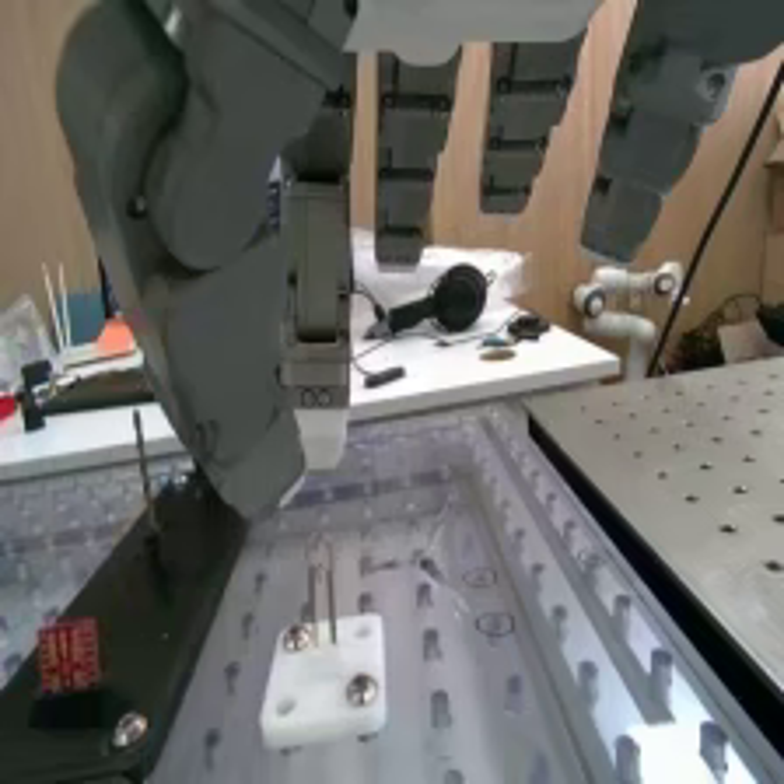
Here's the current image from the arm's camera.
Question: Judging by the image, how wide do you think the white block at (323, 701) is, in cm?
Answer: 3.9 cm

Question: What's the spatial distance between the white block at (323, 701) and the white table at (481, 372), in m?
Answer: 0.587 m

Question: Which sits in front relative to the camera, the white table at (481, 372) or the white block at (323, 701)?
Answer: the white block

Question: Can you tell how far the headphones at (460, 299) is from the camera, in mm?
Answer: 949 mm

